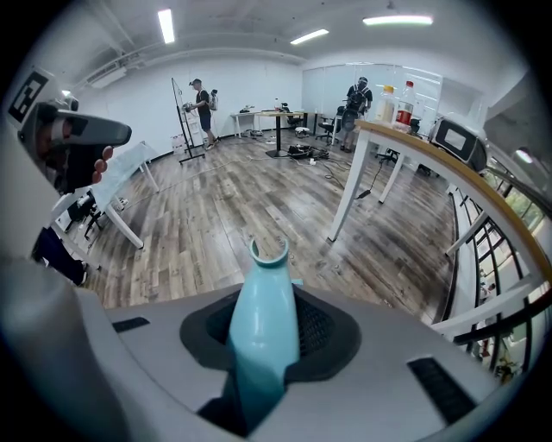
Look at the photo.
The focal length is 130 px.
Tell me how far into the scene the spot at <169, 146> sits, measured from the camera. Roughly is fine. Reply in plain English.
Close to 3.1 meters.

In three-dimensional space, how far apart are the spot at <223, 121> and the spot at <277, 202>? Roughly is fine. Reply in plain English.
Close to 4.1 meters.

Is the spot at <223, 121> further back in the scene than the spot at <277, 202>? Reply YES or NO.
YES.

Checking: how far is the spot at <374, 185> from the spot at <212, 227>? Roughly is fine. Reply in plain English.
It comes to 2.0 meters.

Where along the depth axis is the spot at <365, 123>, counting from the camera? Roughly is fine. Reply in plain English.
The spot at <365, 123> sits about 0.4 meters away.

